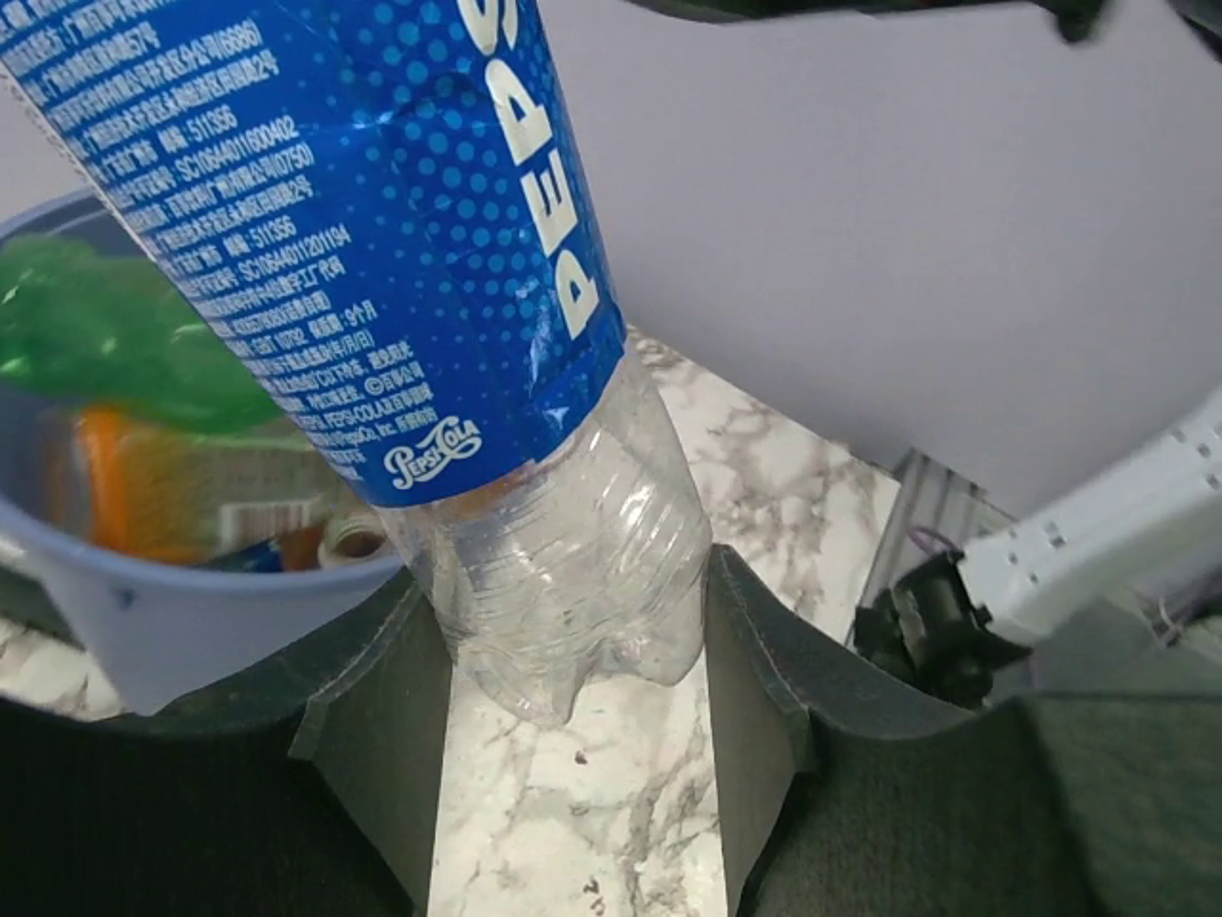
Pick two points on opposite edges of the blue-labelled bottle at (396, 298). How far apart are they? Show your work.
True size: about 5.1 cm
Edges: (272, 395), (577, 159)
Size in the image = sqrt((577 - 272)^2 + (395 - 159)^2) = 386 px
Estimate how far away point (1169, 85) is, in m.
0.538
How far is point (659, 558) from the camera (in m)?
0.123
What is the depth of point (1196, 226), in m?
0.580
